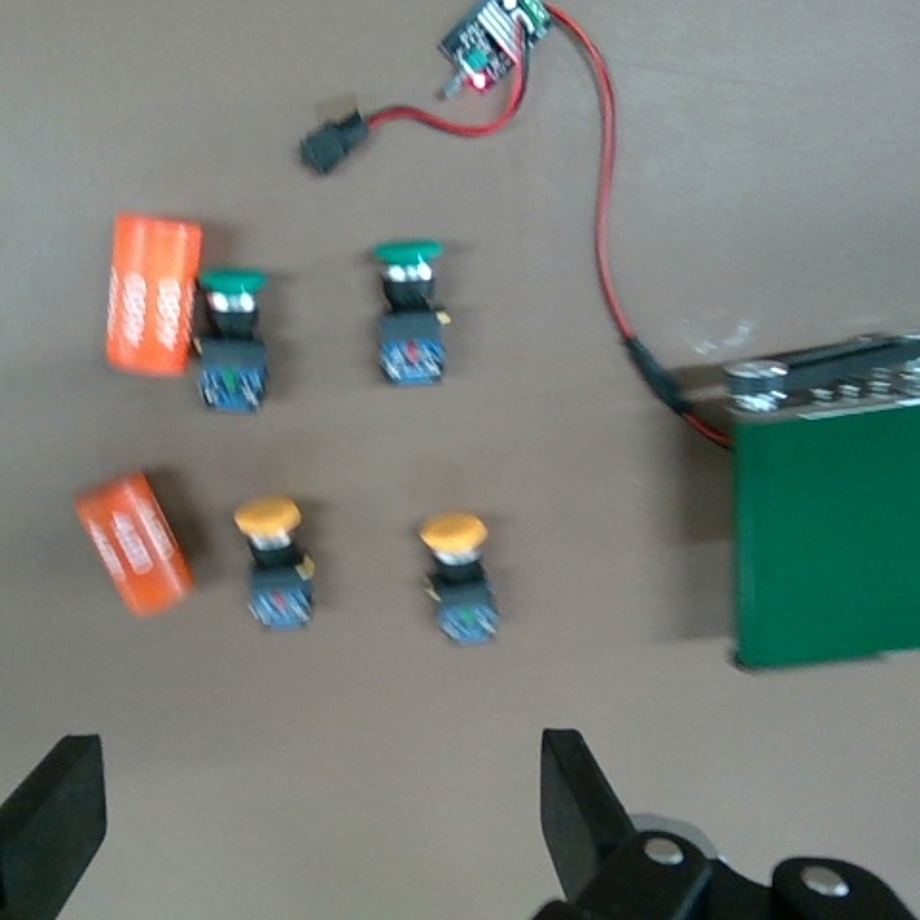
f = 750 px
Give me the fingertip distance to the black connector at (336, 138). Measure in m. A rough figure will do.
The gap is 0.34 m.
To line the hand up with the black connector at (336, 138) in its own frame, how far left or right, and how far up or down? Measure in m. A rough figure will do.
It's 0.01 m left and 0.22 m up.
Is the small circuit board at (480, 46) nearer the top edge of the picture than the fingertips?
Yes.
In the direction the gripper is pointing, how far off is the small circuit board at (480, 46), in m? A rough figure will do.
That'd be 0.25 m.
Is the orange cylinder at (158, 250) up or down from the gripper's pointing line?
The gripper should go up.
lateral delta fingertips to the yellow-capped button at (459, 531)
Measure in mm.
My estimate is 62 mm right.
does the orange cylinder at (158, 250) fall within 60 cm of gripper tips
Yes
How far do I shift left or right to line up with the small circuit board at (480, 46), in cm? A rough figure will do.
Estimate: 7 cm right.
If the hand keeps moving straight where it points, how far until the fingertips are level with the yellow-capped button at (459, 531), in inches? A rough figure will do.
The yellow-capped button at (459, 531): 11 in.
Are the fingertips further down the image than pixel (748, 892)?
No.
